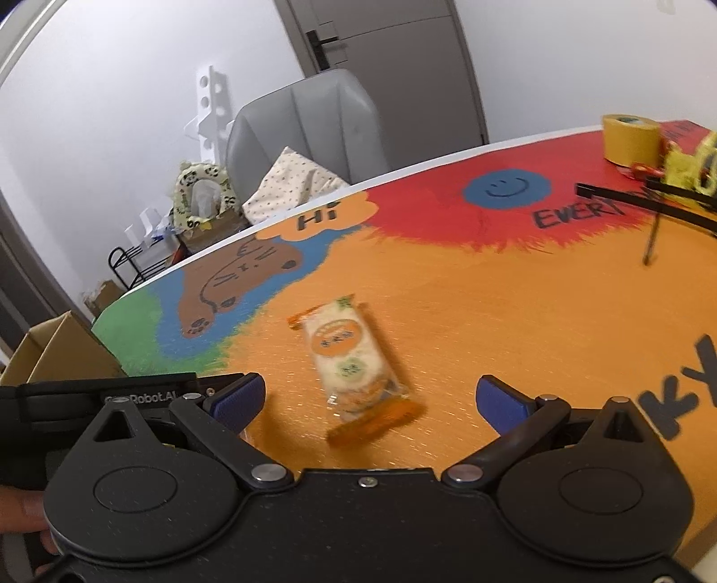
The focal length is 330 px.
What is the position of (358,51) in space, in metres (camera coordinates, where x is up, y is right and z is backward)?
(1.260, -0.048, -1.392)

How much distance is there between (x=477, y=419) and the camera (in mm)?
159

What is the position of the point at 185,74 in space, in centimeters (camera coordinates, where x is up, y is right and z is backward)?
(120.2, -99.0, -131.7)

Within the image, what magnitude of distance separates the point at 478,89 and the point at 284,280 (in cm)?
179.8

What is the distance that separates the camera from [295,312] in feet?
0.90

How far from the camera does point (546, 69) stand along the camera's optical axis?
86.1 centimetres

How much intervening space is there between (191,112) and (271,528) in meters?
2.02

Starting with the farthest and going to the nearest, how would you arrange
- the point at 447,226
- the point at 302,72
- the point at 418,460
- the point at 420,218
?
the point at 302,72, the point at 420,218, the point at 447,226, the point at 418,460

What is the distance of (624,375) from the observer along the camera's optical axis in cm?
14.0

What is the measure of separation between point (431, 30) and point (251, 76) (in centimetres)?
98.0

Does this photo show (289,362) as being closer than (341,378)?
No

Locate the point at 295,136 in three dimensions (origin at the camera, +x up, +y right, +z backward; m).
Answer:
(0.475, -0.213, -0.898)

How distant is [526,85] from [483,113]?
590 millimetres

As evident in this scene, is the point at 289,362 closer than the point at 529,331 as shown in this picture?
No

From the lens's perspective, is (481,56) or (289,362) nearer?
(289,362)

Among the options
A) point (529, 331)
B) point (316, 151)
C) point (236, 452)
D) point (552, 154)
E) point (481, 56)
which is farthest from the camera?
point (481, 56)

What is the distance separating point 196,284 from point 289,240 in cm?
13.2

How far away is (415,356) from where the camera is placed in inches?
7.96

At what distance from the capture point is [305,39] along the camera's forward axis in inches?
51.72

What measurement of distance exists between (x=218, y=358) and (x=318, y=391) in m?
0.11

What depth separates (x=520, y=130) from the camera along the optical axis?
128.8cm

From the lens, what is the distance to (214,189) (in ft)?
4.93

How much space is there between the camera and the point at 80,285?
201.5 cm
